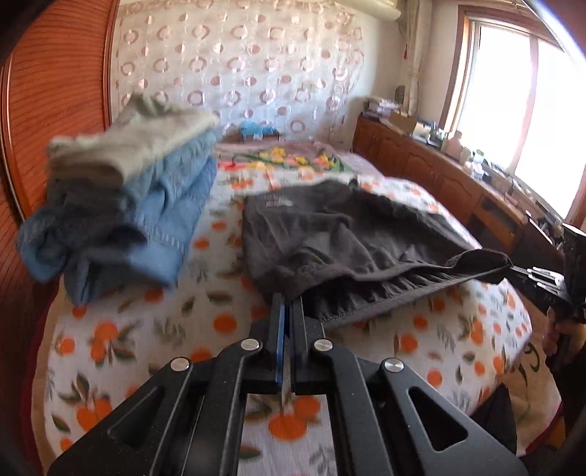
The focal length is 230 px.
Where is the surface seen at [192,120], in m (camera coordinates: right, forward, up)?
(-0.097, 0.188, 0.128)

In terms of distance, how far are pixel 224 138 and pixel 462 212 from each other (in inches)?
75.44

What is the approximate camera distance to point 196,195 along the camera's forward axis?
24.2cm

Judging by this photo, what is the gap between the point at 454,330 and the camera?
0.191m

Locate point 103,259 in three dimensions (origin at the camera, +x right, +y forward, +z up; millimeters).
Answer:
(-142, 131, -9)

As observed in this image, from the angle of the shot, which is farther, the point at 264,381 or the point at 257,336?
the point at 257,336

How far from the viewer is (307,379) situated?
0.065m

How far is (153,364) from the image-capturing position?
0.132 meters

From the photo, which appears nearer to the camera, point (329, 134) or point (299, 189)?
point (299, 189)

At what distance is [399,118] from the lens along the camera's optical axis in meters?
1.490

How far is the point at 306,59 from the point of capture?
56.43 inches

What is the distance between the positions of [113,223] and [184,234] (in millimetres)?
90

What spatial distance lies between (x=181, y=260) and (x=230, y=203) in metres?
0.132

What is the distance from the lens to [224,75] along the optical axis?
1388 millimetres

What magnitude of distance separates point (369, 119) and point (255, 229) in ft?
6.942

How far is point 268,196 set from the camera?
1.057 ft

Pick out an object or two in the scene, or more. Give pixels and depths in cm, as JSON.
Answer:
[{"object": "pants", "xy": [330, 234], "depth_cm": 25.7}, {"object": "bed", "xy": [147, 330], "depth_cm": 15.2}]

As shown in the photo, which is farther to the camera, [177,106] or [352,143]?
[352,143]
